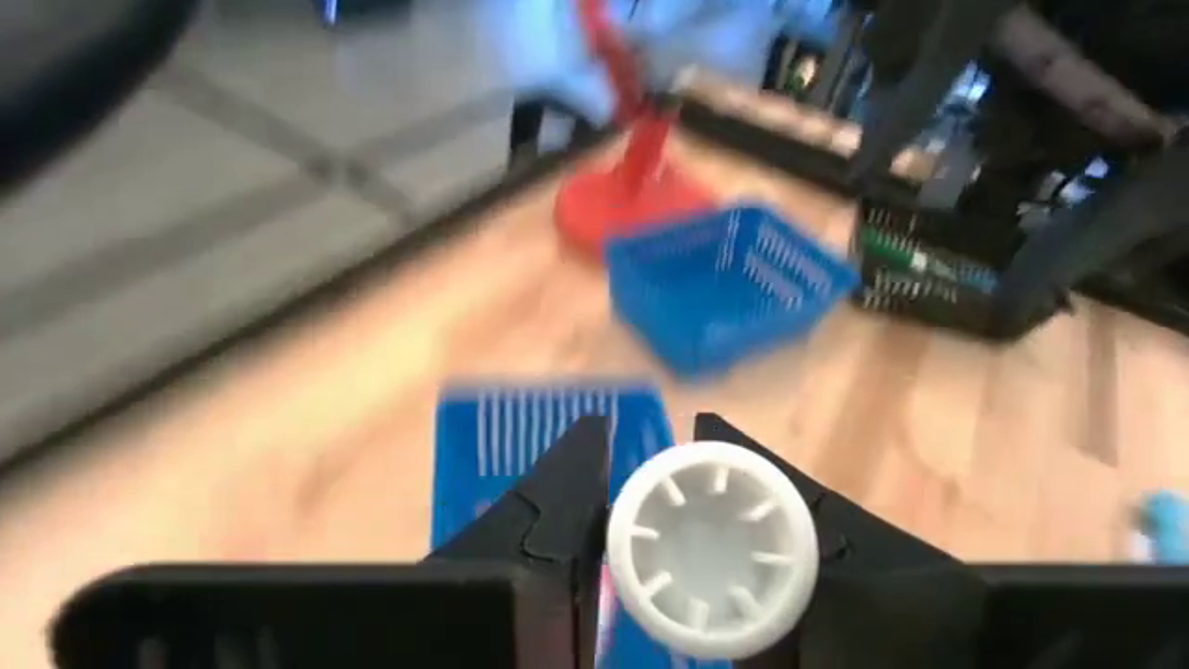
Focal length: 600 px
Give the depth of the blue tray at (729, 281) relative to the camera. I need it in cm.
48.6 centimeters.
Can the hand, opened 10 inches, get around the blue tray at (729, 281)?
Yes.
